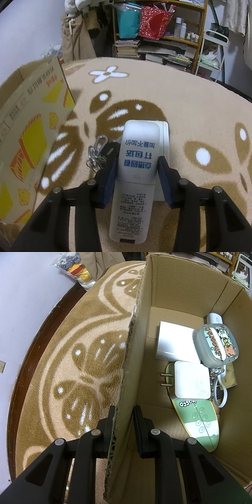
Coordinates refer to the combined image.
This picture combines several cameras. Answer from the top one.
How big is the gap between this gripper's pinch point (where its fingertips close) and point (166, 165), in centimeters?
3.9

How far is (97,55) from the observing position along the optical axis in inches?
37.38

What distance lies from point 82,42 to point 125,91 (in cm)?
91.0

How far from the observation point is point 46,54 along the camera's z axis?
739 mm

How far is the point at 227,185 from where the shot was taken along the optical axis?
110 millimetres

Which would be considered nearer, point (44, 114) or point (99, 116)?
point (44, 114)

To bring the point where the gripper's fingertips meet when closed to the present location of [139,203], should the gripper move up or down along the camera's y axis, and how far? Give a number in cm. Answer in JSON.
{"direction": "down", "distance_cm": 3.2}

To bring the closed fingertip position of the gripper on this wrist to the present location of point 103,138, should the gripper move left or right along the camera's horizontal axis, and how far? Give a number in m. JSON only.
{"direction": "left", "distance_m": 0.045}

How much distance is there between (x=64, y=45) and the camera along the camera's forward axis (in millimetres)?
750

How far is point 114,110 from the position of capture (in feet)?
0.663

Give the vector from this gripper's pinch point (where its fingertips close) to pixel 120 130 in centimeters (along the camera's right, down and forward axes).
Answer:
(-2.1, -3.2, 5.1)

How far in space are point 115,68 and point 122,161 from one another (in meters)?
0.275

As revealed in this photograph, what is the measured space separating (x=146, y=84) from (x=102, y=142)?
16.0 centimetres

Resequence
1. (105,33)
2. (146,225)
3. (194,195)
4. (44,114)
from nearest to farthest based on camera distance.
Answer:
(194,195)
(146,225)
(44,114)
(105,33)

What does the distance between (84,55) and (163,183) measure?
110.2 centimetres

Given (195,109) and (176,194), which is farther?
(195,109)

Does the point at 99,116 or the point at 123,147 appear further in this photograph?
the point at 99,116

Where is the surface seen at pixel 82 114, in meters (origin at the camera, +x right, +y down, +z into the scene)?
(-0.077, -0.021, 0.201)

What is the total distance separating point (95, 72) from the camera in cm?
29.8

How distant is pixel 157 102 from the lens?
209 millimetres

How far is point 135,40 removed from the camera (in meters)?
0.767

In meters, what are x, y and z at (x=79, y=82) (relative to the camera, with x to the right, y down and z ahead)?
(-0.116, -0.108, 0.269)

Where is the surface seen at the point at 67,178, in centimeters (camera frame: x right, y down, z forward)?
(-8.2, 7.0, 13.9)

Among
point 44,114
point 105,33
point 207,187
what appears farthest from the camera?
point 105,33

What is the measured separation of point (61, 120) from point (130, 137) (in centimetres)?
13.4

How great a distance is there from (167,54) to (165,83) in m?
0.745

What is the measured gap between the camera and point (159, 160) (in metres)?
0.107
